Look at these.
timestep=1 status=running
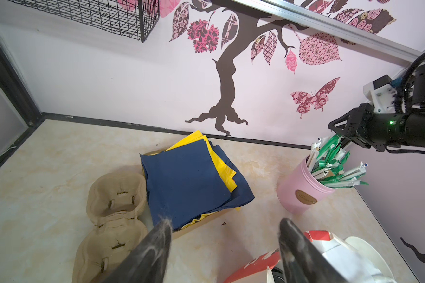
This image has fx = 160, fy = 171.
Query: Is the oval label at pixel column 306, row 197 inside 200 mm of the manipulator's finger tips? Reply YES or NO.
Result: NO
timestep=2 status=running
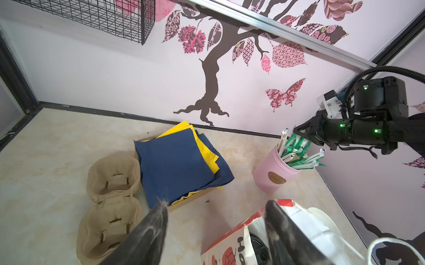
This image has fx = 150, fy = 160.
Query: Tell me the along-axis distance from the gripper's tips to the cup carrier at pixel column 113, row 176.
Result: around 237 mm
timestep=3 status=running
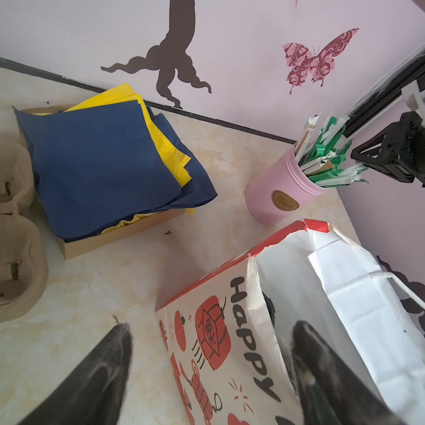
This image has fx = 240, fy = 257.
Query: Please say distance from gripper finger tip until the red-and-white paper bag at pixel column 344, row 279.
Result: around 184 mm
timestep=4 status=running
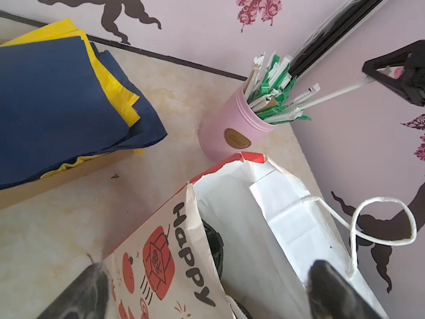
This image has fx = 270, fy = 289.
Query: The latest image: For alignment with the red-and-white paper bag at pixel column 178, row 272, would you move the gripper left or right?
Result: left
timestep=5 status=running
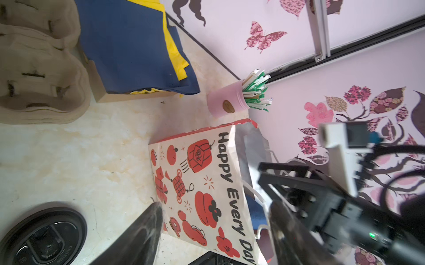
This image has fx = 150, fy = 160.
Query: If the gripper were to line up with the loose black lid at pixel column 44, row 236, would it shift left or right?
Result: left
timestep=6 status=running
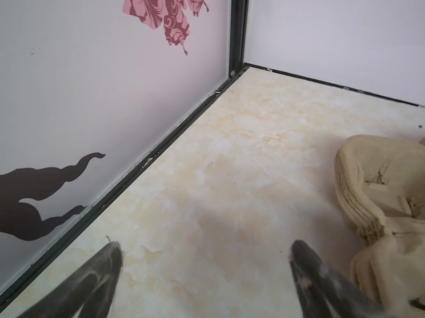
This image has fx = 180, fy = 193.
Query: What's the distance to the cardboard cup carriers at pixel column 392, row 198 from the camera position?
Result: around 195 mm
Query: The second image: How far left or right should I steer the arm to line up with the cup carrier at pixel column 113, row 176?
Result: left: 266 mm
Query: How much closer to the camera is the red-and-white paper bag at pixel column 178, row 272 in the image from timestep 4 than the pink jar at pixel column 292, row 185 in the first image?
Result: 269 mm
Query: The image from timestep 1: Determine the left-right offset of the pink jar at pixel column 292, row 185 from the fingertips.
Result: right: 205 mm
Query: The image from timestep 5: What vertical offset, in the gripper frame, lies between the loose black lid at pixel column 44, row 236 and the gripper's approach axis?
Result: down: 134 mm
